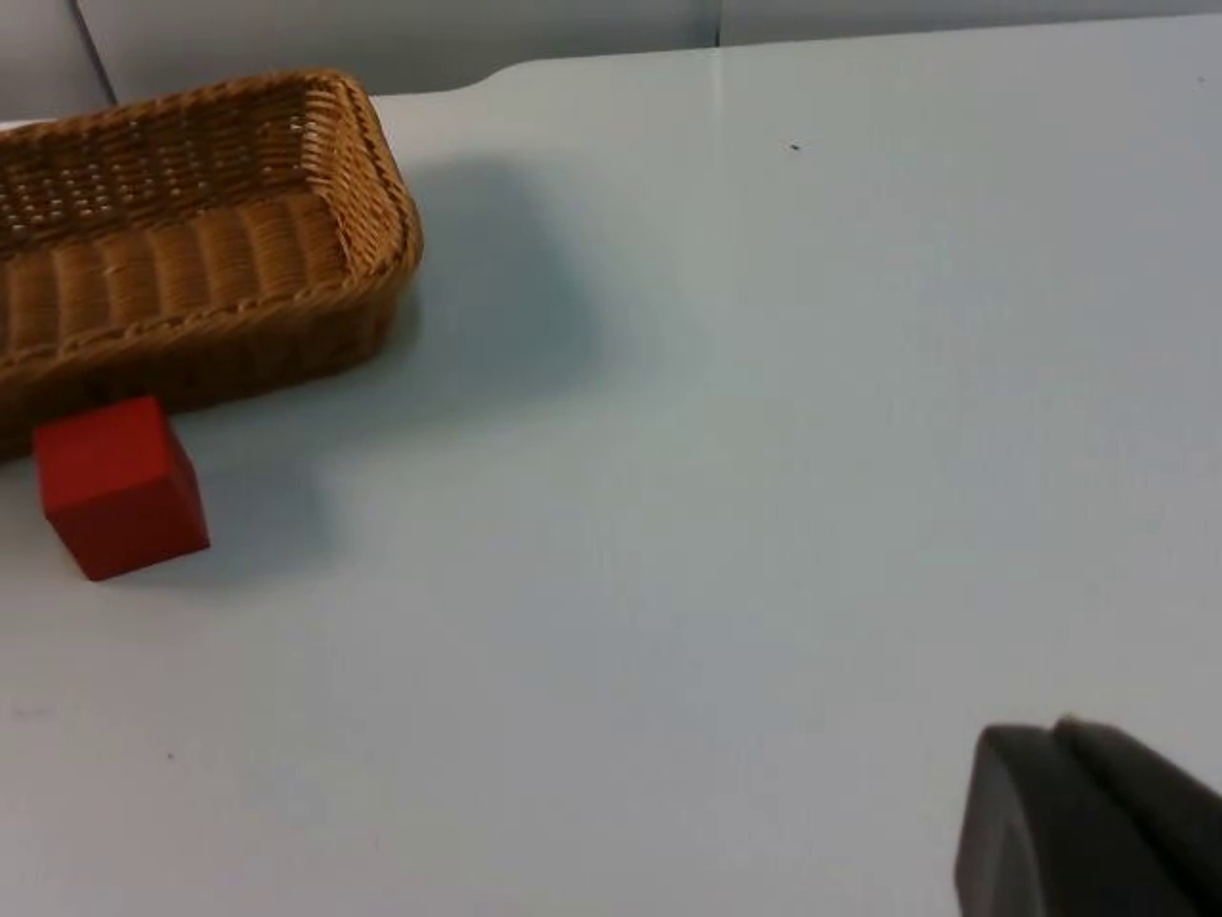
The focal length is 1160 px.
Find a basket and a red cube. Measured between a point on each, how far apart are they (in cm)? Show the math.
Basket: pixel (210, 247), depth ≈ 63.2 cm
Red cube: pixel (117, 476), depth ≈ 46.0 cm
Difference across the image ≈ 12.8 cm
Depth difference = 63.2 - 46.0 = 17.2 cm
Total distance = √(difference across the image² + depth difference²) = √(12.8² + 17.2²) = 21.4 cm
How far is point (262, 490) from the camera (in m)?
0.52
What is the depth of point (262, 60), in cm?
77.6
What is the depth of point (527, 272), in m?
0.61
